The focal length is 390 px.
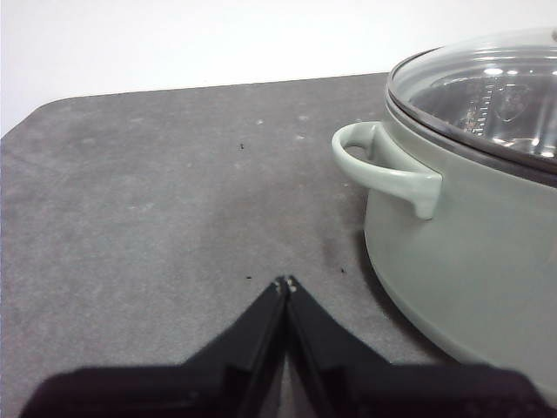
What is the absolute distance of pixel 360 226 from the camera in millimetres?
355

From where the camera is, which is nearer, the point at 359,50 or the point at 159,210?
the point at 159,210

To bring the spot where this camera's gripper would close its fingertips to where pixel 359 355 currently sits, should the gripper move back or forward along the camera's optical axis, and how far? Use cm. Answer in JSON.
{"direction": "back", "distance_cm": 5.1}

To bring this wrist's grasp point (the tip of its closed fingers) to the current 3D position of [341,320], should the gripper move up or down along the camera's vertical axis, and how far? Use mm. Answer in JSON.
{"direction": "down", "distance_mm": 49}

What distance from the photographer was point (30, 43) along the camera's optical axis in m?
0.669

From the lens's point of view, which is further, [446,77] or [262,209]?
[262,209]

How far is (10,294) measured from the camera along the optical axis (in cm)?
30.4

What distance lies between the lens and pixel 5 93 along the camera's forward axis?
0.704 metres

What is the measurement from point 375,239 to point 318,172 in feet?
0.625

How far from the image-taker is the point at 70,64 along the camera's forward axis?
69.4cm

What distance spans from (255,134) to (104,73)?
0.357 meters

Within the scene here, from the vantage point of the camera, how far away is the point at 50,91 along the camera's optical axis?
2.342 ft

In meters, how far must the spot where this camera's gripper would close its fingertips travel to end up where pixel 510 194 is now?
0.100

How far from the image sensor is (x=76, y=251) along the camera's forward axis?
1.132ft

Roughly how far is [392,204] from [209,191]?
243 millimetres

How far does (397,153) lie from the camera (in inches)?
8.17

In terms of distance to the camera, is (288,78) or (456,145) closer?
(456,145)

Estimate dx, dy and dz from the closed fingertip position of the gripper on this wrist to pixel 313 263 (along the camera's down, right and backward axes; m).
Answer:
(0.017, 0.023, -0.186)

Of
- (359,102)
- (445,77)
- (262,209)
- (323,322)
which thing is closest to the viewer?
(323,322)

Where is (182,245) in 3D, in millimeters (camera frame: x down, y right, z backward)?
(31, -90, -346)

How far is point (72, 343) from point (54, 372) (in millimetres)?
22

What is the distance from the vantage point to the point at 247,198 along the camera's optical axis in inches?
15.98

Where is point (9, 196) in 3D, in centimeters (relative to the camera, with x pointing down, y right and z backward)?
(-1.4, -30.0, -43.1)

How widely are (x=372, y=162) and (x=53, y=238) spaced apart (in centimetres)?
29.7

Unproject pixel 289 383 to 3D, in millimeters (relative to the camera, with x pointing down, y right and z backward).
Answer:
(102, 3, -231)

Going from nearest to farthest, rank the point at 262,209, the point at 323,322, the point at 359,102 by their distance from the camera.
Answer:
1. the point at 323,322
2. the point at 262,209
3. the point at 359,102

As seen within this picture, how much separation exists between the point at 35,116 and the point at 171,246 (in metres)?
0.474
